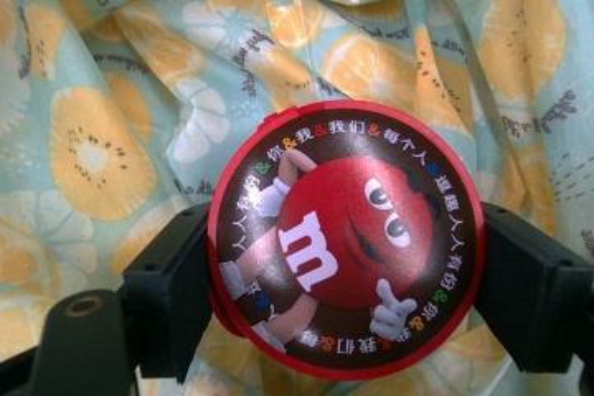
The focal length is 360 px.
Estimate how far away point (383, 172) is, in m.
0.08
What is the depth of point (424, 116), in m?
0.14
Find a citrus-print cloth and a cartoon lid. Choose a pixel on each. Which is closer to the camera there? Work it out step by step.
Citrus-print cloth: at (61, 177), depth: about 13.1 cm
Cartoon lid: at (347, 225), depth: about 8.0 cm
Comparison: 8.0 < 13.1
Closer to the camera: cartoon lid
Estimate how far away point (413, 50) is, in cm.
15.8
